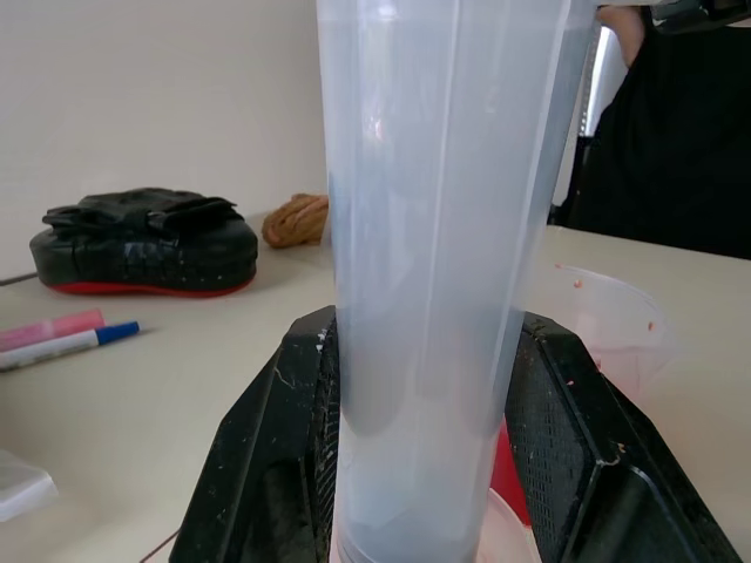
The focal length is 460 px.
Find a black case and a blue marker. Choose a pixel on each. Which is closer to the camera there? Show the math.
Black case: pixel (147, 239), depth ≈ 42.5 cm
Blue marker: pixel (65, 339), depth ≈ 35.1 cm
Compare the depths: 35.1 < 42.5
Answer: blue marker
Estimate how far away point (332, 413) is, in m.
0.080
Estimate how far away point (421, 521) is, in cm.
9.2
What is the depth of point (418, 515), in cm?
9.1
